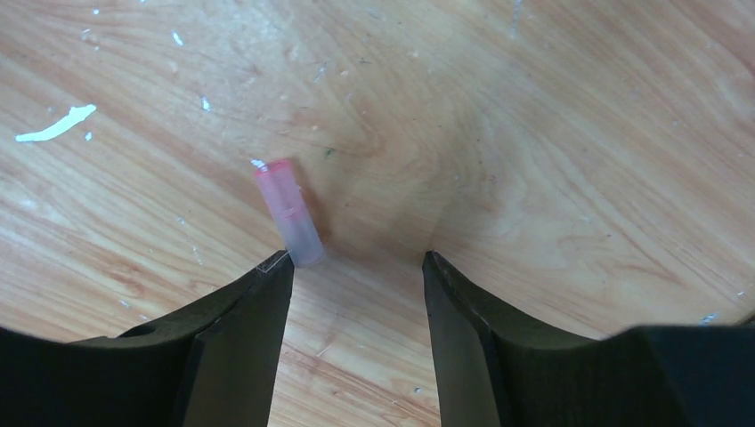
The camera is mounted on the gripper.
I'm curious how wide the translucent pinkish pen cap is. (Unit: meters) 0.014 m
Okay, and how long is the translucent pinkish pen cap in meters? 0.043 m
